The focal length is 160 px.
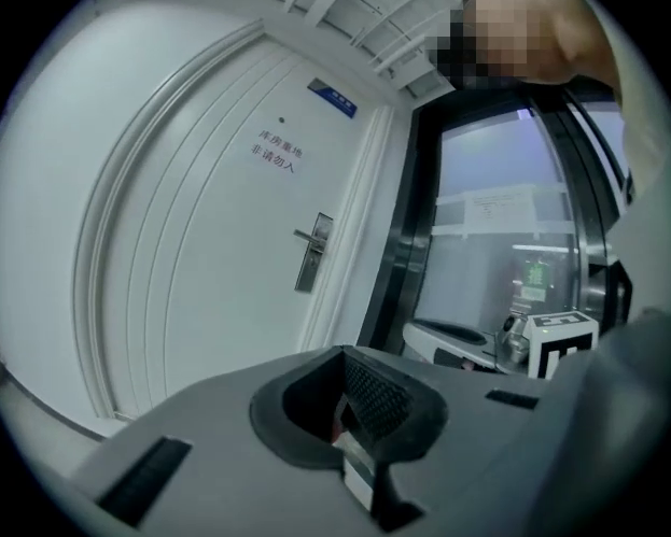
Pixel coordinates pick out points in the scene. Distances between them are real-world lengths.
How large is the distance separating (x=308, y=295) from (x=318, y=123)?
2.538 ft

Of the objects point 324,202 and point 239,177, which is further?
point 324,202

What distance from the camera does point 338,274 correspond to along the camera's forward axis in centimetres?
65.8

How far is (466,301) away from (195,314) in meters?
1.00

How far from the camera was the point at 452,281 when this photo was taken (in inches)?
24.32

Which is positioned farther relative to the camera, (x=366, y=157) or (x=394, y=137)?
(x=394, y=137)

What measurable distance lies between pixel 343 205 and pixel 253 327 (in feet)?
2.02

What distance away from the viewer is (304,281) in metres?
0.62

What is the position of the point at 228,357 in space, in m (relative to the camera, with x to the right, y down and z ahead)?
(-0.387, 0.324, 0.485)

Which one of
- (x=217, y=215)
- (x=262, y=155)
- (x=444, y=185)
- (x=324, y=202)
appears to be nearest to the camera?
(x=217, y=215)

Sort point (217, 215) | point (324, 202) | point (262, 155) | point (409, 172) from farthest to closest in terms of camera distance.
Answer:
point (409, 172) > point (324, 202) > point (262, 155) > point (217, 215)

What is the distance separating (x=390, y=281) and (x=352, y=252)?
0.802 ft

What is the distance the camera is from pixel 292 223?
590 mm

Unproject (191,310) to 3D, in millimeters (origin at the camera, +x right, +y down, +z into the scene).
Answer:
(-471, 136, 421)

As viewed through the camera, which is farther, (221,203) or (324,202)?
(324,202)

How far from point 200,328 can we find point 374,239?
0.80 metres

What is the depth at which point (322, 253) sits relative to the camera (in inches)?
25.70

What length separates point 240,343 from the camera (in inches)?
20.05

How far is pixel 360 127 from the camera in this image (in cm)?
71.5

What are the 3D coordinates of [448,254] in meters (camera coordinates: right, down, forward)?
(0.521, -0.066, 0.660)

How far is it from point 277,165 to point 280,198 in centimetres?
13.5

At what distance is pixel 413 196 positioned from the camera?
812 millimetres

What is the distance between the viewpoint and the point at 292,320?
61.2cm
